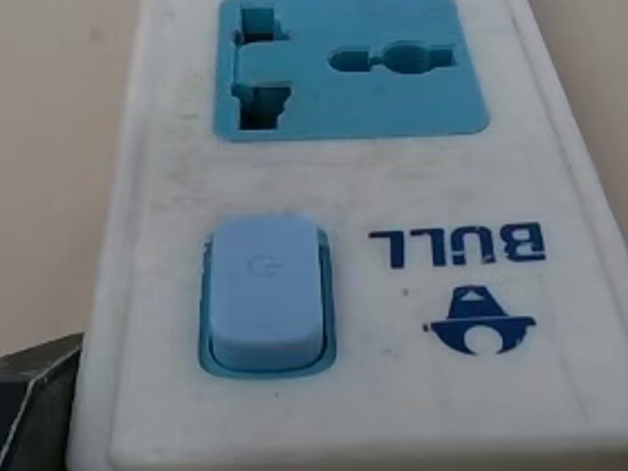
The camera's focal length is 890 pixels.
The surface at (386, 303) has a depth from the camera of 8.4 cm.
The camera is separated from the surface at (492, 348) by 8.1 cm.
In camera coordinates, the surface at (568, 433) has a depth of 7.4 cm.
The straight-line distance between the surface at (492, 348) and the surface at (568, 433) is 1.0 cm.
